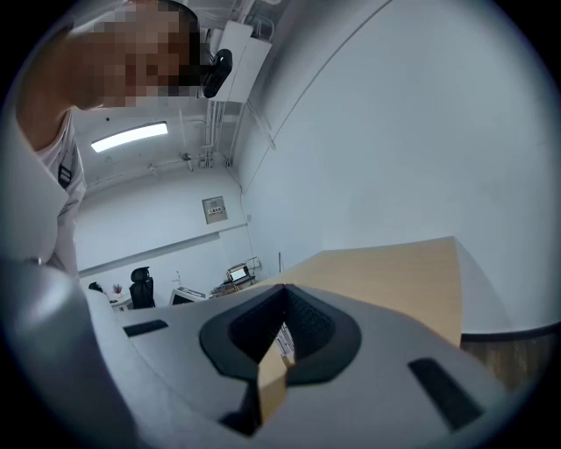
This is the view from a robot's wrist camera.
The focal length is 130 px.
distance camera to point (x=323, y=248): 4 feet
distant one of point (x=323, y=181), point (x=279, y=270): point (x=279, y=270)
est. distance point (x=273, y=234) to point (x=279, y=270): 2 feet
straight-line distance point (x=237, y=180) to point (x=328, y=272): 9 feet
camera-nearest of point (x=273, y=234) and point (x=244, y=274): point (x=273, y=234)
